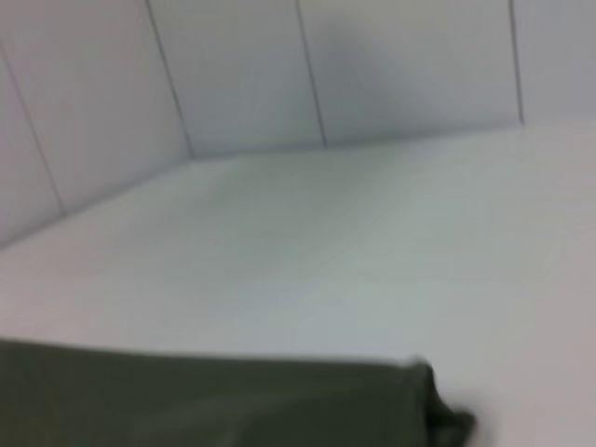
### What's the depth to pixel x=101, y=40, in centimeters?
120.0

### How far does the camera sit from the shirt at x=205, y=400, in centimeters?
42.2

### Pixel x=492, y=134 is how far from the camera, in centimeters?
101.6

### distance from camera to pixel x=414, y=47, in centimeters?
104.1

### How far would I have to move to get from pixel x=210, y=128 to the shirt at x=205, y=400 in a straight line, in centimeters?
102.3

